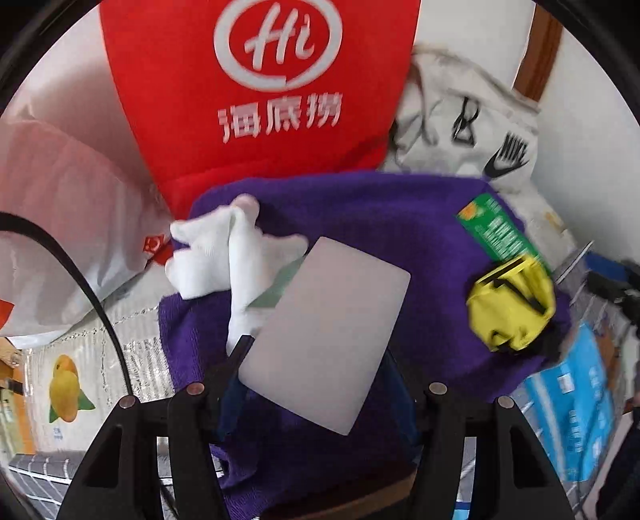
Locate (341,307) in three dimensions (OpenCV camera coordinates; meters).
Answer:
(0.011, 0.012, 0.103)

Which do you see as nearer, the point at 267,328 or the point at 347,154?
the point at 267,328

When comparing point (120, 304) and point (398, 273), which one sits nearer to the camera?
point (398, 273)

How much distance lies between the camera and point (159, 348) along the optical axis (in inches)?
6.05

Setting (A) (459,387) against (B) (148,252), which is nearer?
(A) (459,387)

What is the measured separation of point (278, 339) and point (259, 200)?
0.13 metres

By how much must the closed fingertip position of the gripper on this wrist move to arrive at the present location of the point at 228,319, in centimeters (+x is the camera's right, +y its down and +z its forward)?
(-5.2, -1.0, 1.0)

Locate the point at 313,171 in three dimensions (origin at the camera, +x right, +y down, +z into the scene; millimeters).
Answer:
(-3, -98, 213)

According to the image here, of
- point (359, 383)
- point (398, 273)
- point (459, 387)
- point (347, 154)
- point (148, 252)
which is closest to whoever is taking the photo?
point (359, 383)

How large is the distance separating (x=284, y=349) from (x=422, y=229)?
19.0 centimetres

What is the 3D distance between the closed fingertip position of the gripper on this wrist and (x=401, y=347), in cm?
7.1

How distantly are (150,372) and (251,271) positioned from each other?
0.392ft

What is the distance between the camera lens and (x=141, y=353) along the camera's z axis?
149 mm

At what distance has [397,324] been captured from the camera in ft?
0.56

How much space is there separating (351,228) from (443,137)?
0.520ft

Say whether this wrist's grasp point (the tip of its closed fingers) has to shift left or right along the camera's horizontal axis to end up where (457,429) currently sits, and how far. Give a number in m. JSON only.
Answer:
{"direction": "right", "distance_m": 0.042}

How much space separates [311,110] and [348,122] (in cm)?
3.7

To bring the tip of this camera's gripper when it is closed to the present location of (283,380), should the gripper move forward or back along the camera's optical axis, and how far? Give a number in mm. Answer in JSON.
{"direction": "back", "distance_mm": 43}

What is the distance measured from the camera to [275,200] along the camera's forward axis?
19.3 centimetres

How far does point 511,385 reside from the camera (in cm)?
12.4

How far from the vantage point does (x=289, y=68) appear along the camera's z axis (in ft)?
0.40

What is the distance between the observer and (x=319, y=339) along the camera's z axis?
3.78 inches

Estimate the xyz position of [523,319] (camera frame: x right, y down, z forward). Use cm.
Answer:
(17.8, 3.6, 15.3)

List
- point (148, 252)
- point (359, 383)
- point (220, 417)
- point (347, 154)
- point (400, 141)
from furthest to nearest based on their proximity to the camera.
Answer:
point (400, 141) → point (347, 154) → point (148, 252) → point (359, 383) → point (220, 417)

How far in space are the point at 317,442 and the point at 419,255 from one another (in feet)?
0.56

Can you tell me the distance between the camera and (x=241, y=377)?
0.287 feet

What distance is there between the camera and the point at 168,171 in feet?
0.52
